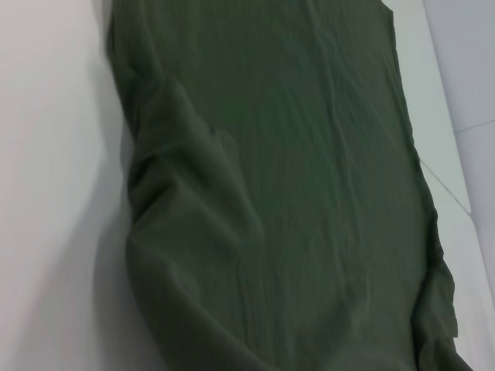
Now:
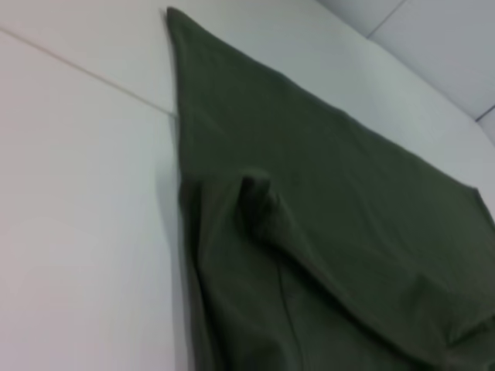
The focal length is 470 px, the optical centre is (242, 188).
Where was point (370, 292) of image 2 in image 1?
[286, 90]
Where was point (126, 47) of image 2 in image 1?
out of view
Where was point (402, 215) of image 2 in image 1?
[331, 41]
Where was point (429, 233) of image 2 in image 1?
[349, 66]
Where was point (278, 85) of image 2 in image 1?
out of view
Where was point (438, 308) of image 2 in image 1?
[337, 126]
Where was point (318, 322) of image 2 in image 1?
[236, 94]
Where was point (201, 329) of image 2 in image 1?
[131, 53]
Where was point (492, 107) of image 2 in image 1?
out of view
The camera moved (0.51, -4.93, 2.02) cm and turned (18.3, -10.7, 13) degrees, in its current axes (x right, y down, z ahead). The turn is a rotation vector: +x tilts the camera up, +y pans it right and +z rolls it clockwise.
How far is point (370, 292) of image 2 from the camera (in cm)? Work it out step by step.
In image 1: (286, 90)
Lens distortion: small
Without the rotation = (286, 90) rotated by (-18.3, 10.7, -13) degrees = (369, 223)
Disparity in y = 223 − 292 = -69 px
Pixels from centre = 223 − 188 = 35 px
Depth = (focal length × move down − pixels from centre × move ahead) / disparity = (470 × (-4.93) − 35 × 2.02) / (-69) = (-2317.1 − 70.7) / (-69) = -2387.8 / (-69) = 34.6 cm
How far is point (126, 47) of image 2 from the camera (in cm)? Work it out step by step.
In image 1: out of view, so can't triangulate
Depth ≈ 35.8 cm
